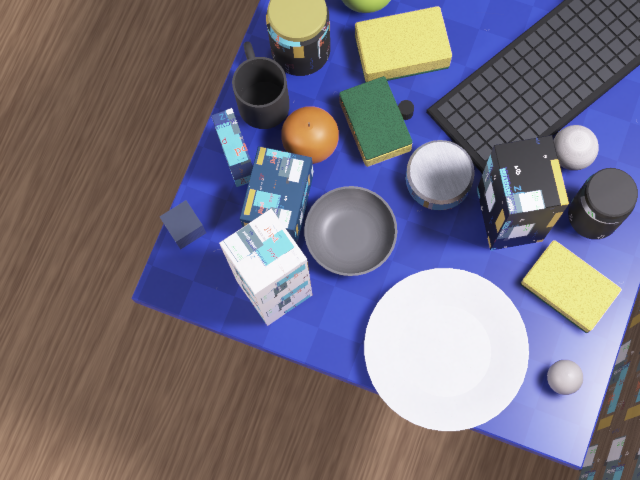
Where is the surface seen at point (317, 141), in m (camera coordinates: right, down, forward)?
(-0.003, -0.122, 1.350)

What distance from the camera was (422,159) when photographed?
1370 mm

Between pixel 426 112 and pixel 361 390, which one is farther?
pixel 361 390

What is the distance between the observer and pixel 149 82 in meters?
2.280

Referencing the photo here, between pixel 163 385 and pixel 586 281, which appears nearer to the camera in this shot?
pixel 586 281

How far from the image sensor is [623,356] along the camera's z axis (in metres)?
2.032

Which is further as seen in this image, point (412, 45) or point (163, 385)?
point (163, 385)

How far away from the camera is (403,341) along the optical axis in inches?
52.91

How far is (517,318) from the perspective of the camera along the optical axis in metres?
1.327

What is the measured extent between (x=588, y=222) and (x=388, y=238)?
245 mm

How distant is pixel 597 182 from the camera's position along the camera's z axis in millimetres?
1284

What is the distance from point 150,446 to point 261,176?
3.058 feet

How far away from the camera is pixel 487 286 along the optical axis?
52.74 inches

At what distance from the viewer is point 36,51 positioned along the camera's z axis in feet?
7.557

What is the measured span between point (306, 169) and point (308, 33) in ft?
0.543

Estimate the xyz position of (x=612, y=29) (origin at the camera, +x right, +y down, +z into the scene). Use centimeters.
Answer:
(38.4, -27.6, 142.7)

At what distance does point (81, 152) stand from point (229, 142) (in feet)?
3.270
